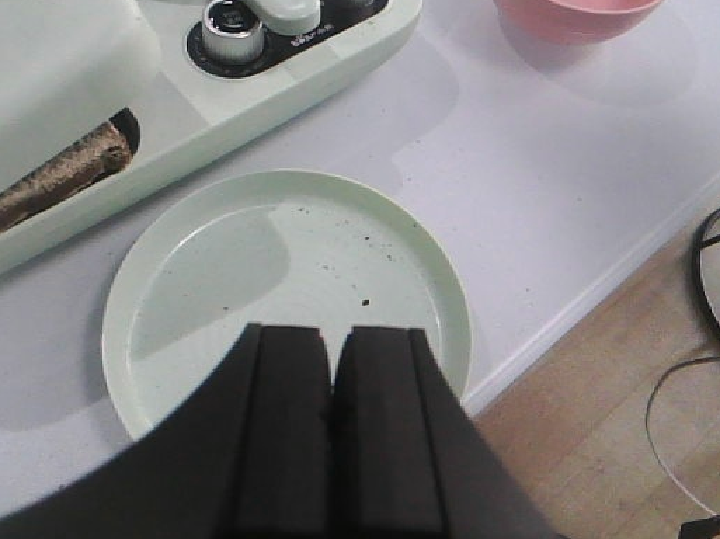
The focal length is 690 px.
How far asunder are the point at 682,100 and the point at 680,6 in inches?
4.04

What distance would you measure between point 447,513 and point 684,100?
0.493 m

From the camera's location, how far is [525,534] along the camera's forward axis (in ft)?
0.238

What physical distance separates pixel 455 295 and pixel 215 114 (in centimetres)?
16.0

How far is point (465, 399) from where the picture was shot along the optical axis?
1.197 ft

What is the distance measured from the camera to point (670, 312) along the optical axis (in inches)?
53.40

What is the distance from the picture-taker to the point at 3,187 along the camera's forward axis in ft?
0.928

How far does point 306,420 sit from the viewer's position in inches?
3.55

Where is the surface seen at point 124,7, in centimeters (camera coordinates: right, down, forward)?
(-9.9, -11.0, 28.0)

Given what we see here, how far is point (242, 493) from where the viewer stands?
0.076 meters

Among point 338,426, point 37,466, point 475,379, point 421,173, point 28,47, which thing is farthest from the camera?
point 421,173

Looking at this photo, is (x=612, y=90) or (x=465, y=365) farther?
(x=612, y=90)

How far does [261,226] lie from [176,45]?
0.364 ft

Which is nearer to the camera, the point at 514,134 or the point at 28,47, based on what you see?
the point at 28,47

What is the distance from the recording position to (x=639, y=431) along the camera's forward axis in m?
1.236

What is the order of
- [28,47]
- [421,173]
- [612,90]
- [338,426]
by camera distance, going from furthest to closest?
[612,90]
[421,173]
[28,47]
[338,426]

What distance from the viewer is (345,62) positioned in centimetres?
39.1

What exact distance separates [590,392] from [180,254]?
104.3cm

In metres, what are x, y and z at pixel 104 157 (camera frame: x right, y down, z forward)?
(-0.120, -0.052, 0.317)

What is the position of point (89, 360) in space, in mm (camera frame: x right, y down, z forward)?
(-136, 45, 346)

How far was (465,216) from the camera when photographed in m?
0.419

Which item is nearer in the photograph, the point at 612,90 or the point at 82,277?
the point at 82,277

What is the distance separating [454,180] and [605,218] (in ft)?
0.315
